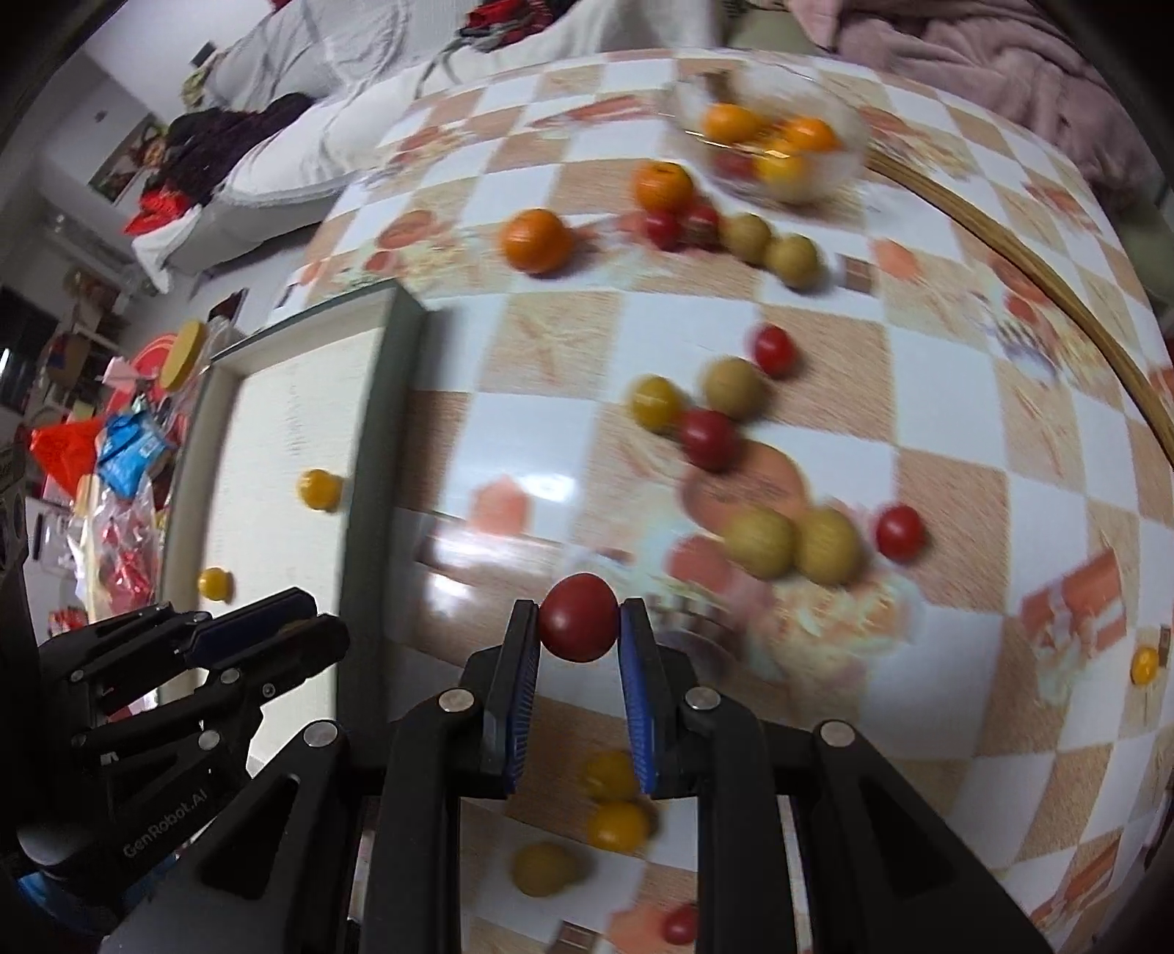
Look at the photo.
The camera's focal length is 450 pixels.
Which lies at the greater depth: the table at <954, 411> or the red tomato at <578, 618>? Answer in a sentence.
That's the table.

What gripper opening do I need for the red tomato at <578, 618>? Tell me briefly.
Probably around 0.8 inches.

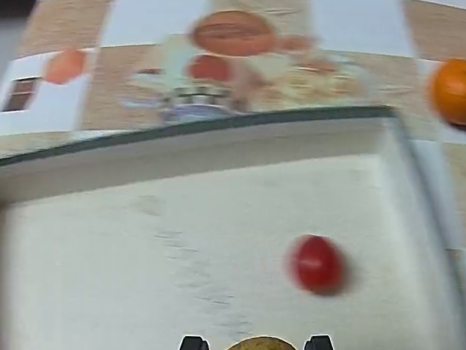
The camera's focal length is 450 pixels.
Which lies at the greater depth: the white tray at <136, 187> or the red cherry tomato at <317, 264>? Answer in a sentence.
That's the white tray.

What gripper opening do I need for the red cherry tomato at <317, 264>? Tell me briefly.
Probably around 0.8 inches.

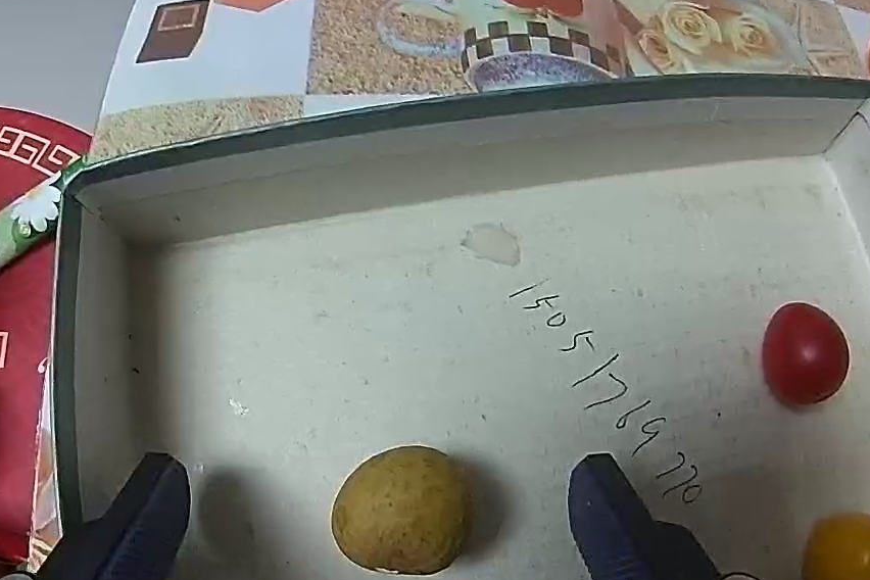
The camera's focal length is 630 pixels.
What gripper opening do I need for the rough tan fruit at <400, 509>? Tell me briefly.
Probably around 1.0 inches.

